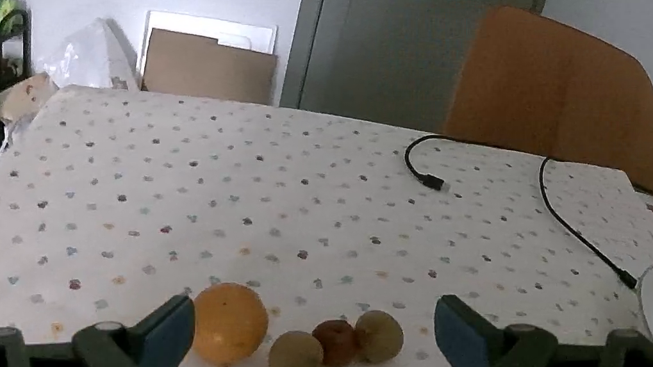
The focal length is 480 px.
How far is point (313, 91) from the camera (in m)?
1.700
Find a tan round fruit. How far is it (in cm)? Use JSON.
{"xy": [295, 356], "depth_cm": 21.1}
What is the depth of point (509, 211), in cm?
41.0
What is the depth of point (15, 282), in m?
0.221
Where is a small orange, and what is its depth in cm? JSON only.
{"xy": [231, 318], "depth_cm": 21.0}
